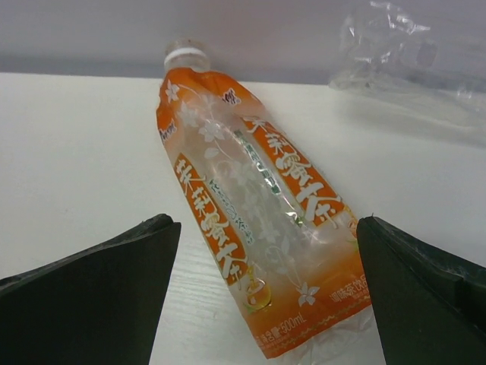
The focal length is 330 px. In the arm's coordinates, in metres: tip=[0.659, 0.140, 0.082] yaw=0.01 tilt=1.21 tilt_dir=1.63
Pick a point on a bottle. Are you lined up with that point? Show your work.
Bottle: at (276, 220)
Spot straight below the gripper: (273, 231)
Error right in the picture ≈ 0.002 m
Error up in the picture ≈ 0.005 m
Picture right, in the arm's axes = (cos(yaw), sin(yaw)) = (cos(0.01), sin(0.01)) = (1.000, 0.010)
Picture up, in the arm's axes = (-sin(yaw), cos(yaw)) = (-0.010, 1.000)
Move = error right * picture right + error up * picture up = 0.002 * (1.000, 0.010) + 0.005 * (-0.010, 1.000) = (0.002, 0.005) m
Target = tip + move = (0.659, 0.140) + (0.002, 0.005) = (0.661, 0.145) m
Length of the move = sqrt(0.002^2 + 0.005^2) = 0.005 m
Lined up (within 0.02 m)? 0.005 < 0.02, so yes
